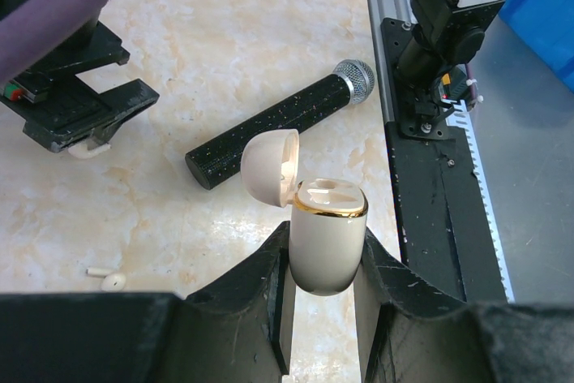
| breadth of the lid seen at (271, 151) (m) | 0.02 |
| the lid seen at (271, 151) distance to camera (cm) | 12 |
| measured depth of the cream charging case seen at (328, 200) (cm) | 10 |
